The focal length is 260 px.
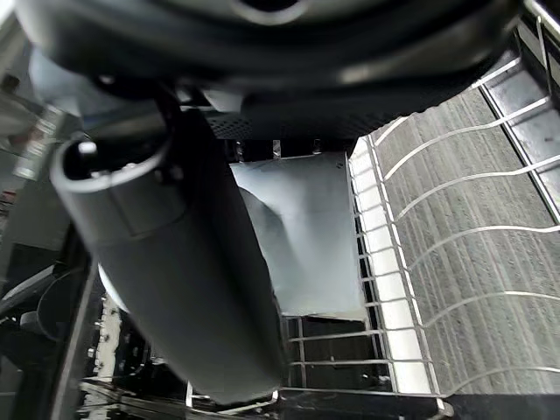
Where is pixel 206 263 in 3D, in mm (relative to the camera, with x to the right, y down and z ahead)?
(-17, 11, 56)

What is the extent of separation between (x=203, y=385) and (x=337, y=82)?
8.5 centimetres

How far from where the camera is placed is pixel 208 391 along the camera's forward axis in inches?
3.06

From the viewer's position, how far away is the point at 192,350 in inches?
2.58

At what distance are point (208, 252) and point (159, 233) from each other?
1.0 centimetres

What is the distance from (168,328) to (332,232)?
0.214 ft

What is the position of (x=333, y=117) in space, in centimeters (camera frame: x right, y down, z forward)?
(1.3, -2.6, 7.1)

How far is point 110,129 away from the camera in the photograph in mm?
48

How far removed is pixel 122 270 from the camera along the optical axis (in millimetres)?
52

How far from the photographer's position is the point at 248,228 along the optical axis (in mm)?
69

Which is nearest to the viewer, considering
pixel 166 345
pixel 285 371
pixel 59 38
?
pixel 59 38

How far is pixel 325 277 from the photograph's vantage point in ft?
0.332

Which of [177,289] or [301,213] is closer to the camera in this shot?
[177,289]

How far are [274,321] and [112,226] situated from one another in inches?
2.04

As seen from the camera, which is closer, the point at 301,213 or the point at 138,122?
the point at 138,122

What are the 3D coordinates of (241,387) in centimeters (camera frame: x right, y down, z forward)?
(-1.3, 5.3, 7.9)

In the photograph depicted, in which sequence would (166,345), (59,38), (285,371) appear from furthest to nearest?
(285,371)
(166,345)
(59,38)

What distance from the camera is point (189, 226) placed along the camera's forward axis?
0.052 metres

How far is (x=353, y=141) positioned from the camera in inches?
4.43

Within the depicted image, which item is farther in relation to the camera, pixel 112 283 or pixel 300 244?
pixel 300 244

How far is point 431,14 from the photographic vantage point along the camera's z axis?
4.1cm

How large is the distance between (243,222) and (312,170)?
5.5cm

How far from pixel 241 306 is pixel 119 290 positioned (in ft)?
0.088
